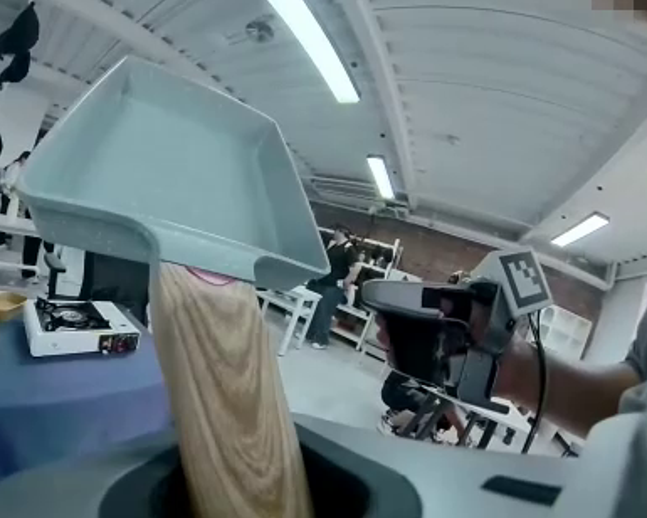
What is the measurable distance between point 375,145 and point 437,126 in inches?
36.92

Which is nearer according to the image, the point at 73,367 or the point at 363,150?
the point at 73,367

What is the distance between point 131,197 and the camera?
0.412ft

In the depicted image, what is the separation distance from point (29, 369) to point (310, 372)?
266.8 centimetres

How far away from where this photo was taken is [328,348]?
12.177ft

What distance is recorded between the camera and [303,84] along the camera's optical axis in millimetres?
2507

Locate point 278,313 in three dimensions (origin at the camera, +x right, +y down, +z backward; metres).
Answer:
(-0.799, 0.997, -4.504)

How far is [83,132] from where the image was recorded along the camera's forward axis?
10.5cm

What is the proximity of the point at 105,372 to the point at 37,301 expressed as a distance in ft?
1.191

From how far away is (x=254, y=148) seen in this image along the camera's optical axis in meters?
0.240

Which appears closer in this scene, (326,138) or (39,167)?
(39,167)

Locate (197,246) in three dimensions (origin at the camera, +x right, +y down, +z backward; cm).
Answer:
(-5.1, -0.6, -9.5)

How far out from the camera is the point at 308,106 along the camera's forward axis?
2.890 m

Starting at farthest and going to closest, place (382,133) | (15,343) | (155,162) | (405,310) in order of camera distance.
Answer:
(382,133), (15,343), (405,310), (155,162)

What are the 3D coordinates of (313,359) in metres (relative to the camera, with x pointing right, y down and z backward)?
(-0.090, 1.277, -3.143)

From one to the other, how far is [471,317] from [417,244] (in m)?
4.821

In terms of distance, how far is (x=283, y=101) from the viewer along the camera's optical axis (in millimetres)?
2884

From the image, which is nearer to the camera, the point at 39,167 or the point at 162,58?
the point at 39,167

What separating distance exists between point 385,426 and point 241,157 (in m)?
2.472

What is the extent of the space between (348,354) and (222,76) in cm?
411.7

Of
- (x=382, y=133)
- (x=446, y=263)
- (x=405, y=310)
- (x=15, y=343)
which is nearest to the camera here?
(x=405, y=310)

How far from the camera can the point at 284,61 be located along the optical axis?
217.5cm

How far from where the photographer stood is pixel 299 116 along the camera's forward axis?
10.380 ft
